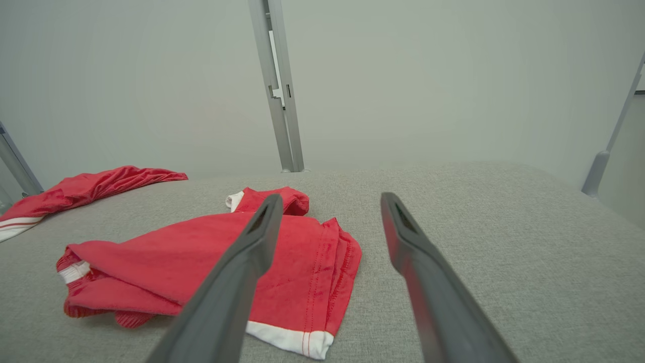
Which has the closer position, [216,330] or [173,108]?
[216,330]

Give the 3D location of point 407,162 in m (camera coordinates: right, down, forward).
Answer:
(0.269, -0.056, 0.785)

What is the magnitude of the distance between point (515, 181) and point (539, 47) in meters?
0.478

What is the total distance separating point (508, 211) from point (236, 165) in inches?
29.63

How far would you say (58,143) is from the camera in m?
0.832

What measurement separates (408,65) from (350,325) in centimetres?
65.5

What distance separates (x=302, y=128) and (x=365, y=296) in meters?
0.601

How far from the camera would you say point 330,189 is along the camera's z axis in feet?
1.351

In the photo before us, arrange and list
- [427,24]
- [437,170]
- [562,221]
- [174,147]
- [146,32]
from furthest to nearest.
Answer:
[174,147] → [146,32] → [427,24] → [437,170] → [562,221]

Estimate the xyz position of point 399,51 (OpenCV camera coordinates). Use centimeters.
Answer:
(20.1, -33.8, 64.3)

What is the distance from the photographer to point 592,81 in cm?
64.2

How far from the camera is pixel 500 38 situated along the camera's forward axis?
614 mm

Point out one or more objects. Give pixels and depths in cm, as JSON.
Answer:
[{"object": "garment", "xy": [201, 257], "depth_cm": 22.9}]

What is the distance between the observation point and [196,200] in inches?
16.39

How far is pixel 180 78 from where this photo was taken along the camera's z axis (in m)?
0.719

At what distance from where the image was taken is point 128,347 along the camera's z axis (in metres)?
0.207

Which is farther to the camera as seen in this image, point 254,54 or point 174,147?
point 174,147

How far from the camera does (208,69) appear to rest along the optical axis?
2.314ft
